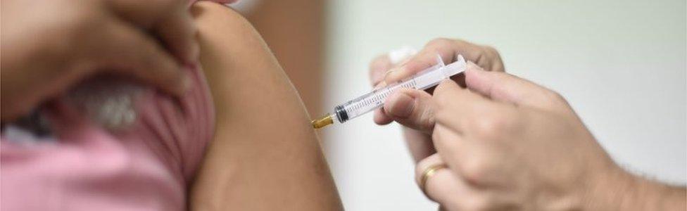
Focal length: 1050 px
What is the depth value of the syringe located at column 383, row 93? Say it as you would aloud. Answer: twenty-nine inches
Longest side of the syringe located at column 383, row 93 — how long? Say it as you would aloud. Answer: five inches
